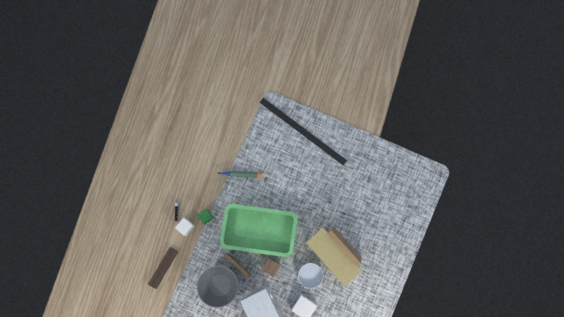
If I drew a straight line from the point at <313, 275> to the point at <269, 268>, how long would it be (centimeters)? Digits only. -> 9.7
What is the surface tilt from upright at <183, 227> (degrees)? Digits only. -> 89
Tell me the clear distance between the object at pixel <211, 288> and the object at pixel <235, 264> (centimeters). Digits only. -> 1.1
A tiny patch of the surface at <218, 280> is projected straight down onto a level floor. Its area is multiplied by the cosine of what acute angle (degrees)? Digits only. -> 0
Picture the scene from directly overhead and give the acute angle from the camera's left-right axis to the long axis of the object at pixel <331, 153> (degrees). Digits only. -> 38
